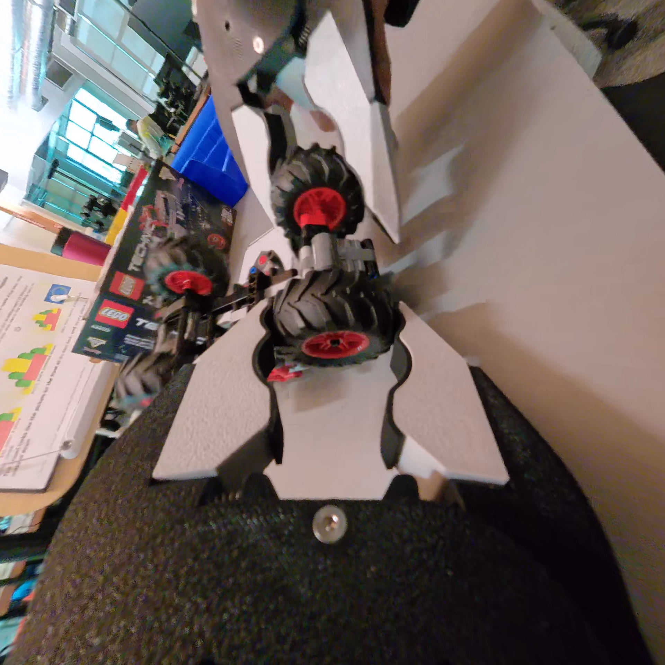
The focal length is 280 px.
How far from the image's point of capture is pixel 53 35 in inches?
184.05

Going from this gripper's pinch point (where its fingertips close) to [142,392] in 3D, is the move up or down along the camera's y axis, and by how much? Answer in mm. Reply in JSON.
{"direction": "down", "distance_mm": 47}

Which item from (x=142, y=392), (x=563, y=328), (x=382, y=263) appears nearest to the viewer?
(x=563, y=328)

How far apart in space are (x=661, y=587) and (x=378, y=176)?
0.19 metres

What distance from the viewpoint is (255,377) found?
87 mm

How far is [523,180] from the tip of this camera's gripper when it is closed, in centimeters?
13.4

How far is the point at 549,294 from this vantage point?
5.28 inches

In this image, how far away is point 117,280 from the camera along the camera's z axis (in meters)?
0.34

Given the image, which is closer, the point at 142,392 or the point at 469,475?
the point at 469,475

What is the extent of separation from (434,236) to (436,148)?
84 mm

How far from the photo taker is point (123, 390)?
15.3 cm

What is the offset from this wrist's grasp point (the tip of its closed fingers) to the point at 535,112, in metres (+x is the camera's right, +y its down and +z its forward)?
(0.124, -0.120, 0.018)

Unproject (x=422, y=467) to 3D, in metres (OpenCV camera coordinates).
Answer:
(0.021, 0.032, 0.066)

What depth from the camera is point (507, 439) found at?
7.0cm

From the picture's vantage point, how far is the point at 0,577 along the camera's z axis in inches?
42.17

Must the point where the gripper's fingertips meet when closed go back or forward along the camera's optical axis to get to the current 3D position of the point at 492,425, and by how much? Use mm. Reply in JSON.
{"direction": "back", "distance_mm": 80}

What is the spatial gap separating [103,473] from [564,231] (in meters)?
0.20

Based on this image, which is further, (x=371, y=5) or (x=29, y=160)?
(x=29, y=160)

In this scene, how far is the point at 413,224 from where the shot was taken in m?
0.21

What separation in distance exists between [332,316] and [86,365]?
1.456 feet

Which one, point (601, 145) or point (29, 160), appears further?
point (29, 160)

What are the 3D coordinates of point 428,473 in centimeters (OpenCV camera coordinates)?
(2.2, 3.3, 6.5)

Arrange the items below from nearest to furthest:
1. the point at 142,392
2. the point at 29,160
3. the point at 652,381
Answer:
the point at 652,381, the point at 142,392, the point at 29,160

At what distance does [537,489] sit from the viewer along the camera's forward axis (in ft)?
0.19

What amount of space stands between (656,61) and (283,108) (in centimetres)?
127.0

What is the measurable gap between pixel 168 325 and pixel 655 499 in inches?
9.82

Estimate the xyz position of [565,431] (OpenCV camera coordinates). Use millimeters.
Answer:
(96, 41, 114)
